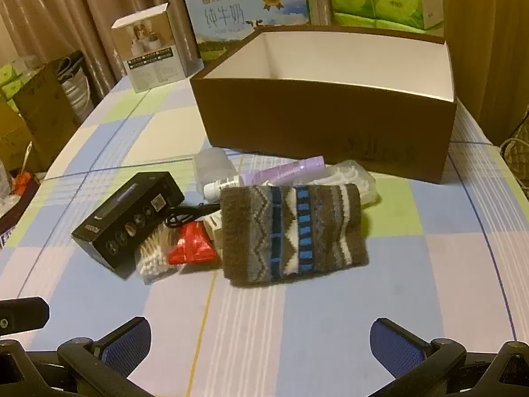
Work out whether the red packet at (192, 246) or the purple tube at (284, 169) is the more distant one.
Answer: It's the purple tube.
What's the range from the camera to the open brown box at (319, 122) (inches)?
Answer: Roughly 15.2 inches.
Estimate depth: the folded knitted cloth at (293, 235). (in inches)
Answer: About 12.7 inches.
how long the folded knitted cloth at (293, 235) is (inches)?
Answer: I make the folded knitted cloth at (293, 235) about 5.6 inches.
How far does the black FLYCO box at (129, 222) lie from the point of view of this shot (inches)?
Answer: I'd say 14.0 inches.
